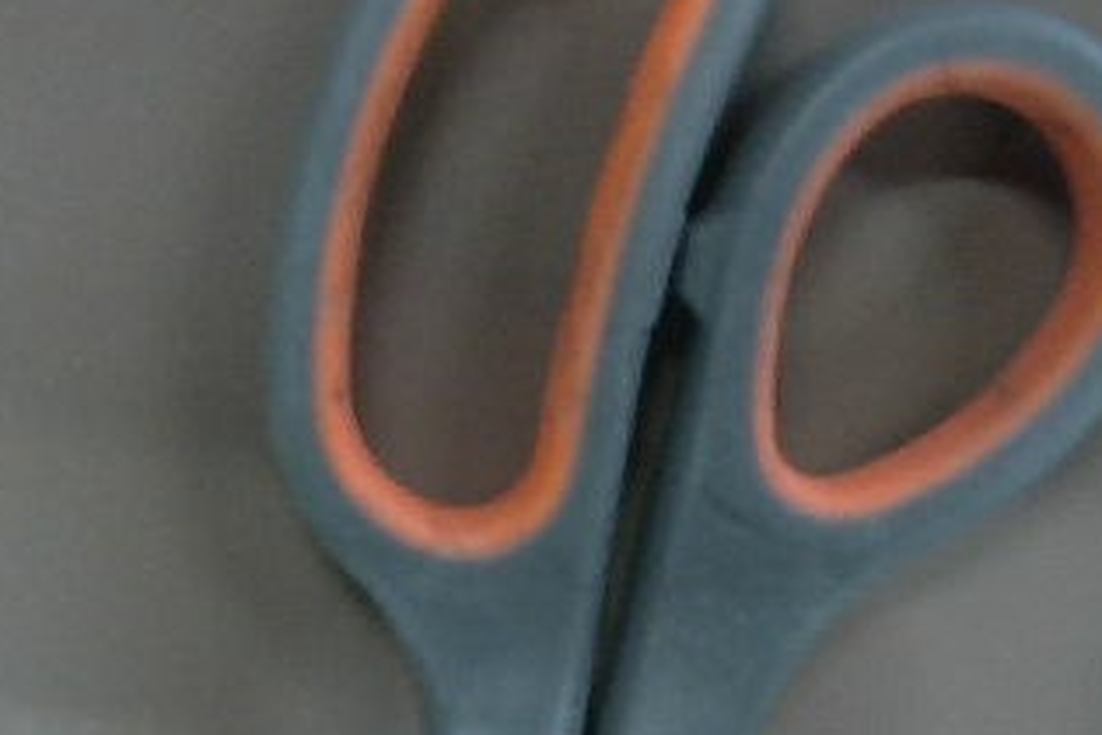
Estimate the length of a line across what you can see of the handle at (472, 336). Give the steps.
Physical size ~ 3.3 cm
Edges: (280, 289), (637, 377)
Size in the image = sqrt((637 - 280)**2 + (377 - 289)**2) = 368 px
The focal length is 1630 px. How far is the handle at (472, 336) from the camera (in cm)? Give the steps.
Depth = focal length * physical size / size in the image = 1630 * 3.3 / 368 = 14.6 cm
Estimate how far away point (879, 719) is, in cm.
15.9
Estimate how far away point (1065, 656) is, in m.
0.160
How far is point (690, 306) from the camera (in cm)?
14.6
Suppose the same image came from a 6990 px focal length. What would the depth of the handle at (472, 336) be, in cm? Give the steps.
Depth = focal length * physical size / size in the image = 6990 * 3.3 / 368 = 62.7 cm
